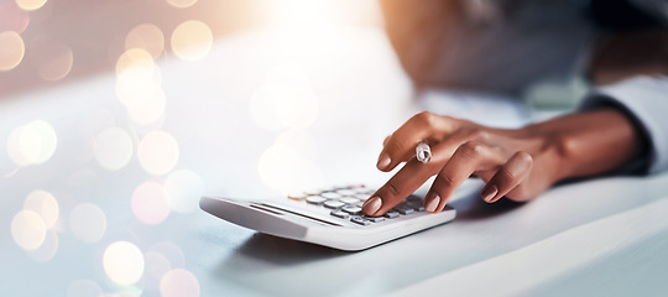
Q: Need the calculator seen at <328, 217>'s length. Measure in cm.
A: I'd say 17.0 cm.
